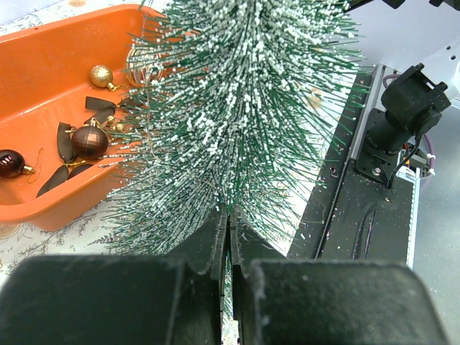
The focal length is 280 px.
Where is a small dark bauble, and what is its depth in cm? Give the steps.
Position in the image: (90, 141)
Opposite edges: (89, 126), (89, 159)
Apparent size = 159 - 126 = 33 px
Real size ~ 4.7 cm
Depth = focal length * real size / apparent size = 280 * 4.7 / 33 = 39.9 cm
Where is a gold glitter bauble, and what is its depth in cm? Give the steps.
Position in the image: (101, 75)
Opposite edges: (90, 73), (112, 79)
Apparent size = sqrt((112 - 90)**2 + (79 - 73)**2) = 23 px
Real size ~ 3.7 cm
Depth = focal length * real size / apparent size = 280 * 3.7 / 23 = 45.0 cm
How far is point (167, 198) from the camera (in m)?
0.149
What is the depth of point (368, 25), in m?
0.679
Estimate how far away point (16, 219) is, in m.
0.248
